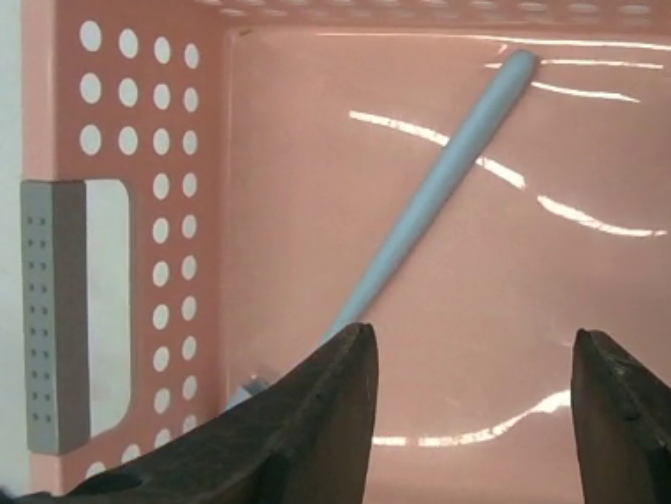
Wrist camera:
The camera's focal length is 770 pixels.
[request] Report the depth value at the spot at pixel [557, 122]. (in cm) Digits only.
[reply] 25.0
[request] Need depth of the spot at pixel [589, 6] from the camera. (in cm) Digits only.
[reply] 21.2
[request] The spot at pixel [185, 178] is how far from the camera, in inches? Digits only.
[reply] 11.1
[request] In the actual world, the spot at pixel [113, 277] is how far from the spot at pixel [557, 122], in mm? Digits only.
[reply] 185
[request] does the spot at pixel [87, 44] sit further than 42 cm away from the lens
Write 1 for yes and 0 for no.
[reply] 0
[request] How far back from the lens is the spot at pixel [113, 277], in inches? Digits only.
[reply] 12.8
